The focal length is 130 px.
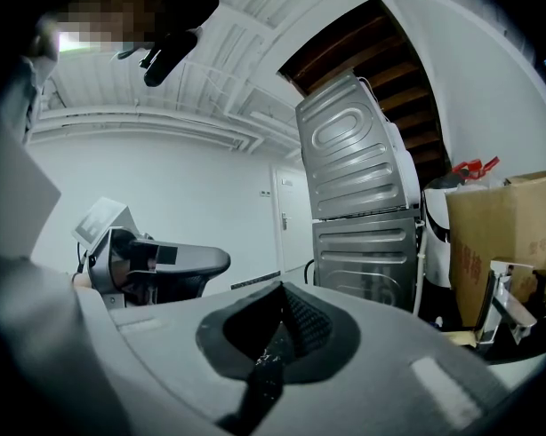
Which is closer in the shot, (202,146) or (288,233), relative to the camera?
(202,146)

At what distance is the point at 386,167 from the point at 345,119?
34.9 cm

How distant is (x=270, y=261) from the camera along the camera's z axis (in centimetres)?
242.6

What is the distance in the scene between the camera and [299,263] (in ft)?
9.297

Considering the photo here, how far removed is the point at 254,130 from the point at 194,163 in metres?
1.087

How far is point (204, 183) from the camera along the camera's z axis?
187.3 cm

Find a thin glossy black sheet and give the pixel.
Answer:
(263, 365)

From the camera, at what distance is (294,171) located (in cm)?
308.1

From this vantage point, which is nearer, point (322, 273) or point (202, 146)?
point (322, 273)

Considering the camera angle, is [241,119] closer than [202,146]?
Yes

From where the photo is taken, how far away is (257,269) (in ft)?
7.362

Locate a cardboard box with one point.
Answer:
[499,232]

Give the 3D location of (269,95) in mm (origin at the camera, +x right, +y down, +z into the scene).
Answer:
(-55, -1517, 1318)

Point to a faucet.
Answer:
(504,304)

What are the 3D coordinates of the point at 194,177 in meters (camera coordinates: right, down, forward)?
(-1.161, -0.597, 1.789)

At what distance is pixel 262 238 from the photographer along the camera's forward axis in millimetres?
2382

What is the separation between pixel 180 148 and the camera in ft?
5.506

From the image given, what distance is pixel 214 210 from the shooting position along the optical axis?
193.8 cm

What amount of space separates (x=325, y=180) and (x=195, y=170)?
6.204ft

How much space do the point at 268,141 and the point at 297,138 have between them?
22.00 inches
